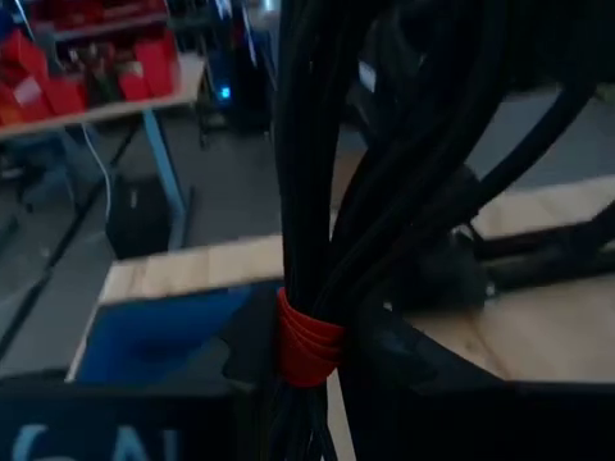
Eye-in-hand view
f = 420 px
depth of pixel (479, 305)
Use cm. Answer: 44.1 cm
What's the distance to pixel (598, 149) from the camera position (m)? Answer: 2.445 m
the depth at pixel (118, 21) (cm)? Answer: 302.4 cm
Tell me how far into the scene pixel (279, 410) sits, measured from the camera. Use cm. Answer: 9.6 cm
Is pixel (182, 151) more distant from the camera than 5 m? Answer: nope
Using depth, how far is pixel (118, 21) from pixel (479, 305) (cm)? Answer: 346.9 cm
